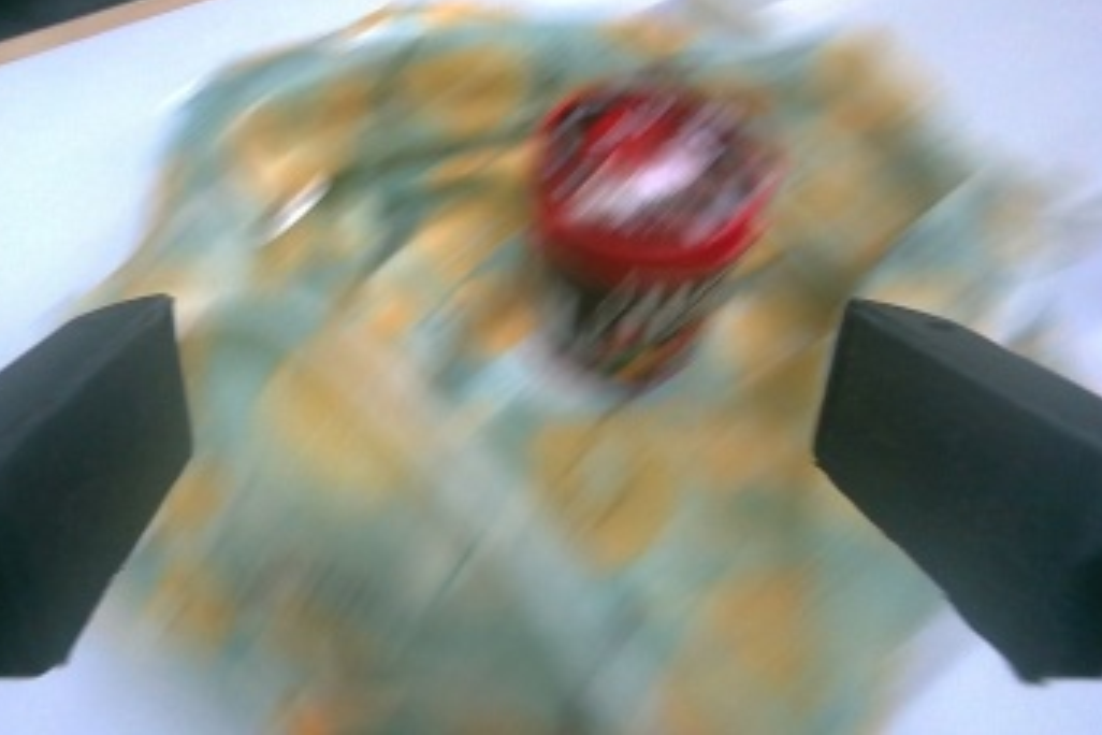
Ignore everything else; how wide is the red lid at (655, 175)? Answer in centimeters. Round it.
About 6cm, judging by the image.

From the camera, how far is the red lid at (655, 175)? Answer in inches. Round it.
Depth: 7in.

